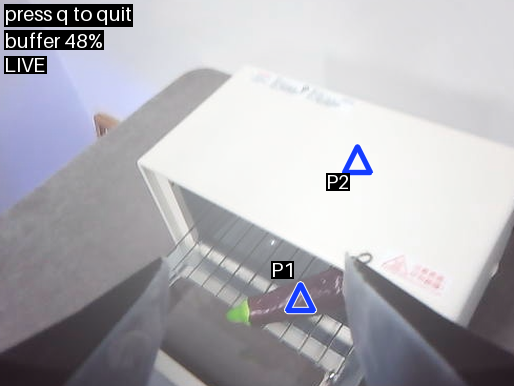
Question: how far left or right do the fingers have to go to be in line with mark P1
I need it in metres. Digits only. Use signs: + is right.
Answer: 0.041

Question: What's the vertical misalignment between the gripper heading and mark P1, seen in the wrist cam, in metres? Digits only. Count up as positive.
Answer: -0.216

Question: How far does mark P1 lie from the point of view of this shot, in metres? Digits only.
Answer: 0.483

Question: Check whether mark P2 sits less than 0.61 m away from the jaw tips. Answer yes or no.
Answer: yes

